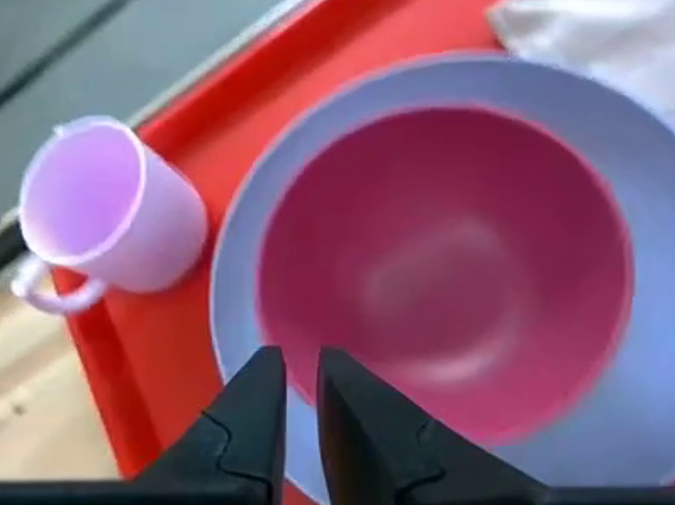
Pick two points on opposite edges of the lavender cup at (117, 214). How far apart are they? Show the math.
Physical size ≈ 10.8 cm
Edge pixels: (19, 213), (205, 216)
Apparent size = √((205 - 19)² + (216 - 213)²) = 186 px
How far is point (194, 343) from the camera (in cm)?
35.3
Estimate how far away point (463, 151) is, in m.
0.252
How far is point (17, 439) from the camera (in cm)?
39.2
